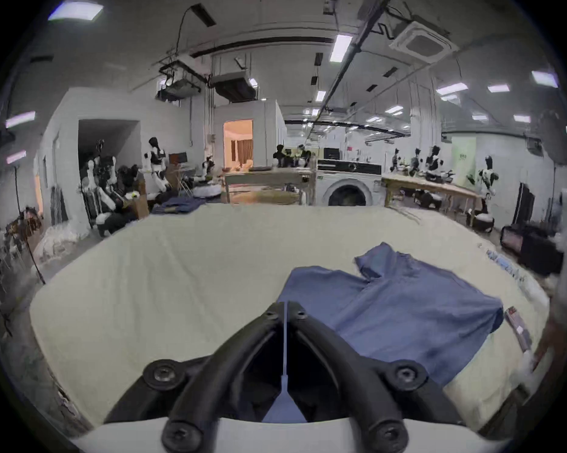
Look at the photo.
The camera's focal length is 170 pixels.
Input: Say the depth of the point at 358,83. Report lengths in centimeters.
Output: 585.2 centimetres
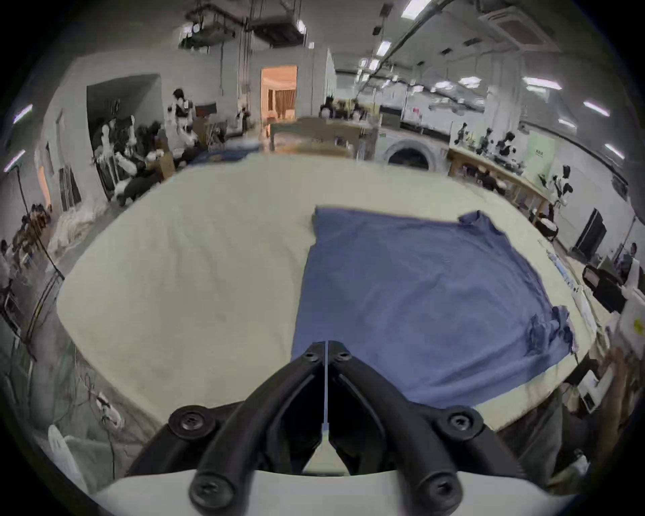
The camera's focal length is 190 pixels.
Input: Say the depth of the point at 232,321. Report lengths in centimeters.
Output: 22.8 centimetres
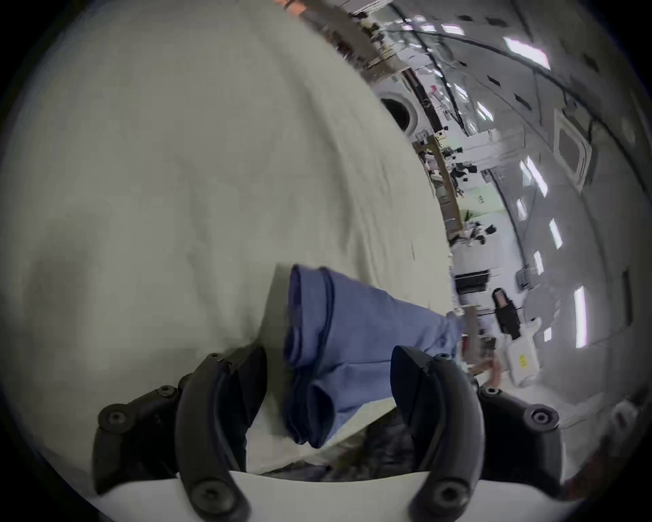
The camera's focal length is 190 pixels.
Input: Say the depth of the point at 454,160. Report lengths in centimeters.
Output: 415.0 centimetres
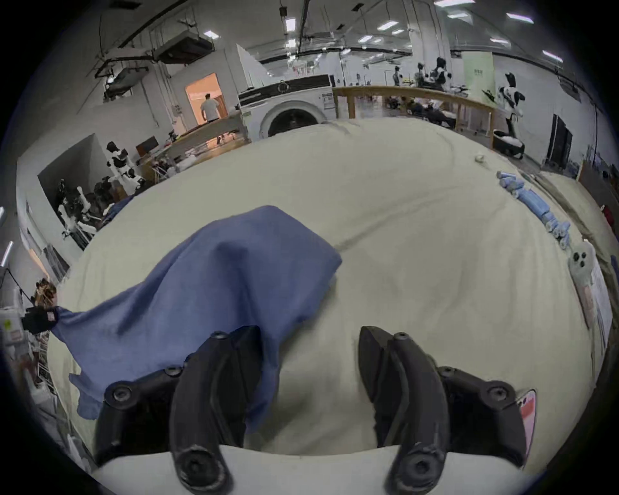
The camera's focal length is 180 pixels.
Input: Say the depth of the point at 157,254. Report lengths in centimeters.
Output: 25.4 centimetres
